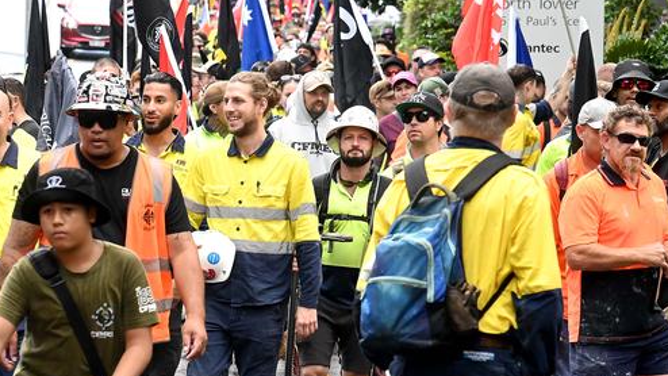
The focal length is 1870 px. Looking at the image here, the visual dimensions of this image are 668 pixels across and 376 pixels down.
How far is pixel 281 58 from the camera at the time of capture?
20155 mm

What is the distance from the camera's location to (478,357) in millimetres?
6369

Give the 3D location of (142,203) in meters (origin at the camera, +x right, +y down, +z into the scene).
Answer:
(-0.83, 0.07, 8.13)

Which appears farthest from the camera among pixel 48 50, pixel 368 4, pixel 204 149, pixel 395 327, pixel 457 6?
pixel 368 4

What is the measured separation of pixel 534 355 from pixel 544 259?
0.33m

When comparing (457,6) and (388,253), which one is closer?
(388,253)

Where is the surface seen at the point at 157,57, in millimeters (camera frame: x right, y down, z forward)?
(-1450, -1073, 15325)

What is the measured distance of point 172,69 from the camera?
15.3m

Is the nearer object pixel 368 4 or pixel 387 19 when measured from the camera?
pixel 368 4

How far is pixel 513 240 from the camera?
6369 mm

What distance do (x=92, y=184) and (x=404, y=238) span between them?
1.38m

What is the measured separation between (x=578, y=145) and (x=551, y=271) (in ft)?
14.9

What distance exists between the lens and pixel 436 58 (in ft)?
61.3

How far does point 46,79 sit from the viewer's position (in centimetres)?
1573

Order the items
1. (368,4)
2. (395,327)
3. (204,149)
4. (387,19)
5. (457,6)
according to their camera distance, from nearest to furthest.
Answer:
(395,327), (204,149), (457,6), (368,4), (387,19)

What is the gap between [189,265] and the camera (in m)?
8.27

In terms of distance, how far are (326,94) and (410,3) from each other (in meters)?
22.3

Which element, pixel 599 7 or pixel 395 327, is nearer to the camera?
pixel 395 327

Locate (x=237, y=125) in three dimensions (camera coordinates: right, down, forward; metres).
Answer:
(-0.52, -0.34, 9.96)

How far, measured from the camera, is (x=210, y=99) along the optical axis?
12.4m

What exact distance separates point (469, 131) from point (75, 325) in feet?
5.26

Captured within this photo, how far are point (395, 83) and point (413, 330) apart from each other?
32.2 feet

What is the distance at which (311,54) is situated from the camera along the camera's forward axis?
22.9 metres
